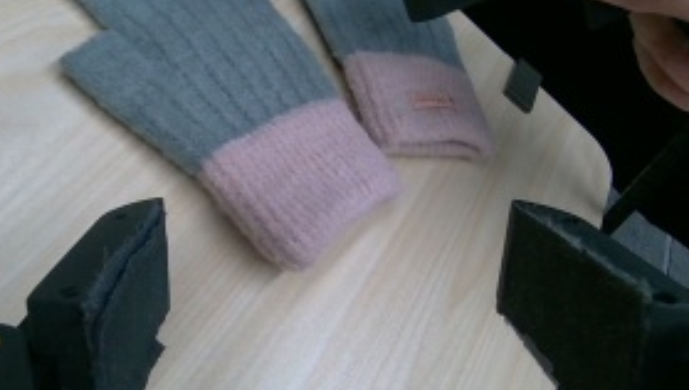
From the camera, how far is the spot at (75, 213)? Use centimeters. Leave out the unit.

16.7

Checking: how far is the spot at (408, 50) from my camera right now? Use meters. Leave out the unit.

0.284

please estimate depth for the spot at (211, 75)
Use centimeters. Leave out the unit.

21.1

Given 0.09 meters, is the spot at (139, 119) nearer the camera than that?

No

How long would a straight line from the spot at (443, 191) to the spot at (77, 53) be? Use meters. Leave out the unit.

0.174

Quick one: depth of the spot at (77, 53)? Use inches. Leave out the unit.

7.4

